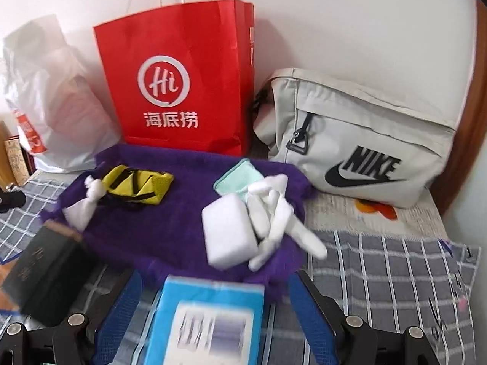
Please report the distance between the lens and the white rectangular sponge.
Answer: 0.254 metres.
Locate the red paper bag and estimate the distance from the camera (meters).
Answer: <180, 77>, 0.294 metres
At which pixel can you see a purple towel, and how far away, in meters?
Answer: <149, 226>, 0.314 metres
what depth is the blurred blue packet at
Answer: 0.150 metres.
